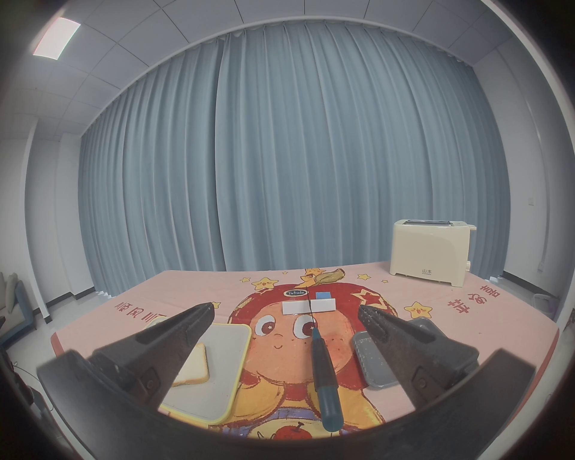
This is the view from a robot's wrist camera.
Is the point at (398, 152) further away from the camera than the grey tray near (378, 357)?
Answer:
Yes
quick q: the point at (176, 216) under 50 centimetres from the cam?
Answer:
No
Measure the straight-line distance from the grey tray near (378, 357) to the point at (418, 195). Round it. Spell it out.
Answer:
One hundred nineteen centimetres
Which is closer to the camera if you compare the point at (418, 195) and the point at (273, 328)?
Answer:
The point at (273, 328)
